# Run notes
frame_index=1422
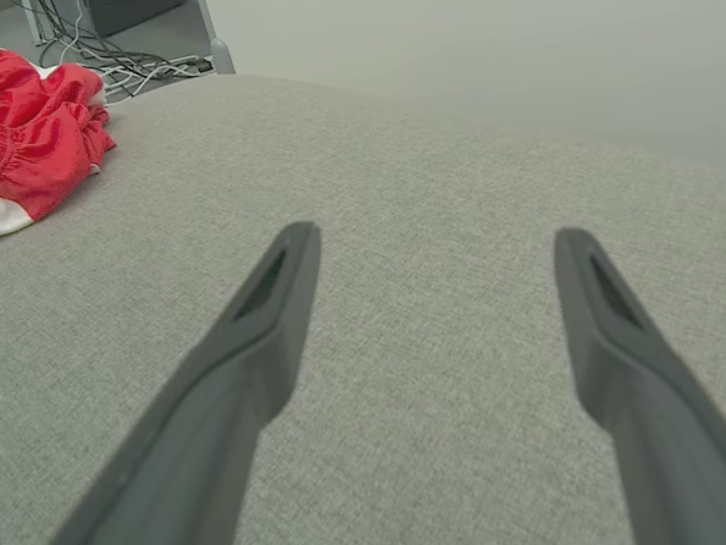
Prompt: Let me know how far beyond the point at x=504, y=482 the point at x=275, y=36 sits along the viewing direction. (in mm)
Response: Just about 794 millimeters.

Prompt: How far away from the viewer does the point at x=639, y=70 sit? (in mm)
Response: About 602 millimeters.

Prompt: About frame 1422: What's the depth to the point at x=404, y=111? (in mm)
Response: Its depth is about 486 millimeters.

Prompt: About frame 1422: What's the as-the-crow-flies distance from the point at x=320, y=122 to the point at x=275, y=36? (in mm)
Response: I get 607 millimeters.

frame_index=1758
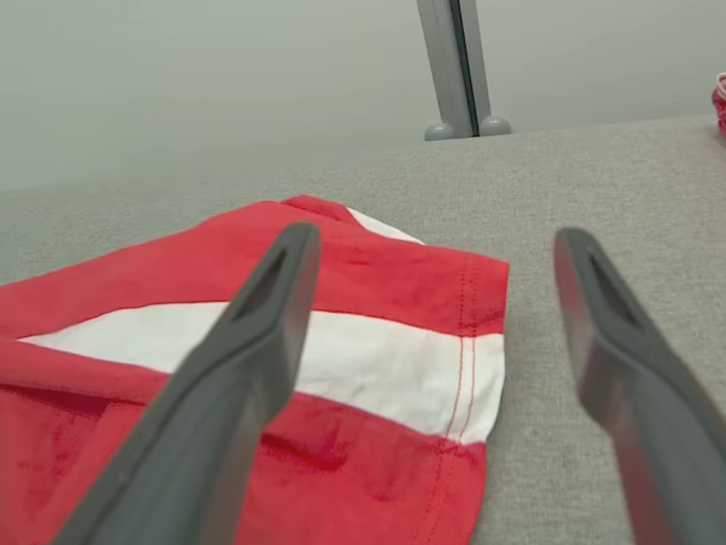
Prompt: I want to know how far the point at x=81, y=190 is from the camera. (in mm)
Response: The camera is 548 millimeters from the point at x=81, y=190.

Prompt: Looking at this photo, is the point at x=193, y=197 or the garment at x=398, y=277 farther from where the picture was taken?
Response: The point at x=193, y=197 lies farther out.

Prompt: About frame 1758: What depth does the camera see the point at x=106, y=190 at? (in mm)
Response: I'd estimate 531 millimeters.

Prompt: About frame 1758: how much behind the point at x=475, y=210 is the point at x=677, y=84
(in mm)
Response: Around 281 millimeters, I think.

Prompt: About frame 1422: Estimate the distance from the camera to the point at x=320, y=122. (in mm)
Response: About 471 millimeters.

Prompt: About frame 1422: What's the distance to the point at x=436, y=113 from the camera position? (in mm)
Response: Roughly 478 millimeters from the viewpoint.

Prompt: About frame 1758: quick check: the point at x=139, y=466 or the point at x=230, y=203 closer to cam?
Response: The point at x=139, y=466 is nearer.

